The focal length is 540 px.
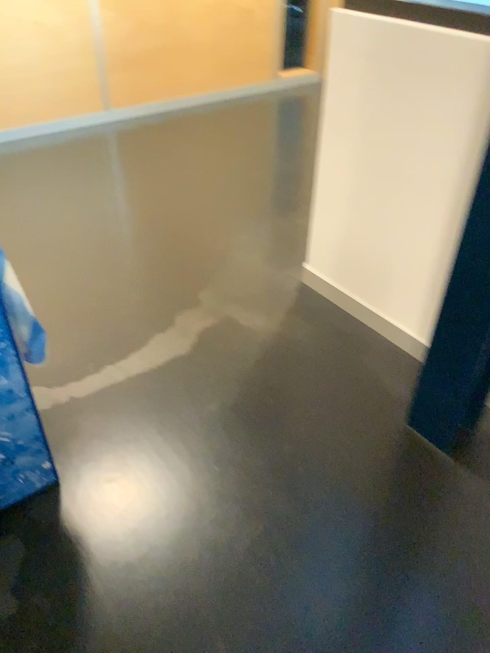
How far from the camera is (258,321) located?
2.21 metres

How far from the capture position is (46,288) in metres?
2.37

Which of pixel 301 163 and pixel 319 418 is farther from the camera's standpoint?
pixel 301 163

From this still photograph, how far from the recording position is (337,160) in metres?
2.03

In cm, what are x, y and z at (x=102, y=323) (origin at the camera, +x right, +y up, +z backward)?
(-57, -2, -217)

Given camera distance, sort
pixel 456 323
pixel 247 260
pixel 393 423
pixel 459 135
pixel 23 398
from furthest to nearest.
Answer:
1. pixel 247 260
2. pixel 393 423
3. pixel 459 135
4. pixel 456 323
5. pixel 23 398

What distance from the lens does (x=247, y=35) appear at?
4.43 meters

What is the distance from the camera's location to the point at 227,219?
9.71 ft

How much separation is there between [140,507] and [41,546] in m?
0.27

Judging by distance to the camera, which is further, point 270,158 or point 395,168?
point 270,158

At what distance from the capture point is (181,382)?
1919 mm

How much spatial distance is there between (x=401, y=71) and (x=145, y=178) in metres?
2.05

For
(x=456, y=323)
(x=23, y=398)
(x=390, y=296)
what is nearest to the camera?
(x=23, y=398)

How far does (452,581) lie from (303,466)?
1.60 feet

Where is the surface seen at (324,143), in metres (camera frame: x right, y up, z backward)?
(0.30, 0.66, -2.04)

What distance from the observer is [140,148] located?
3832mm

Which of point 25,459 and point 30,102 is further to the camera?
point 30,102

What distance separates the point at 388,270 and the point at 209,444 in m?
0.92

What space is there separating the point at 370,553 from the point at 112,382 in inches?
40.0

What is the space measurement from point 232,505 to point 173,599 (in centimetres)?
30

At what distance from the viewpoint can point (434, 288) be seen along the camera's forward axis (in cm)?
186

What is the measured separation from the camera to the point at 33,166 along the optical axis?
3.56m

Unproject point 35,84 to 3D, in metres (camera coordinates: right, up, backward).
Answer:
(-1.42, 1.60, -3.69)
